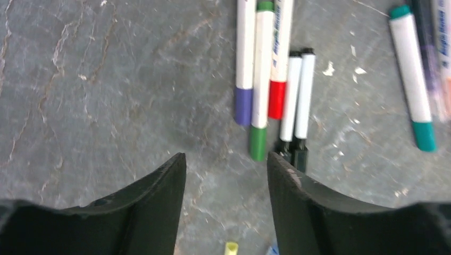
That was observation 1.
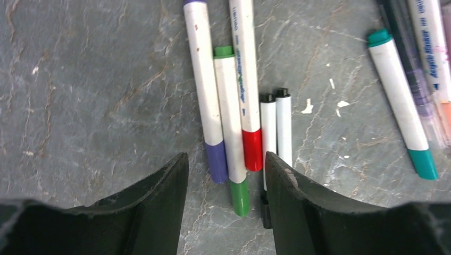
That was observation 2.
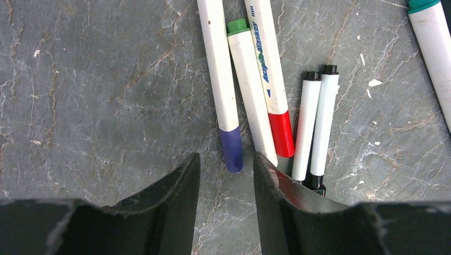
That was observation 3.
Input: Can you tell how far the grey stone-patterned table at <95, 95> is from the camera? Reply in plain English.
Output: I'd say 14cm.
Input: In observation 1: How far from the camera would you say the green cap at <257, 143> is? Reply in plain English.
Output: It's roughly 19cm from the lens.
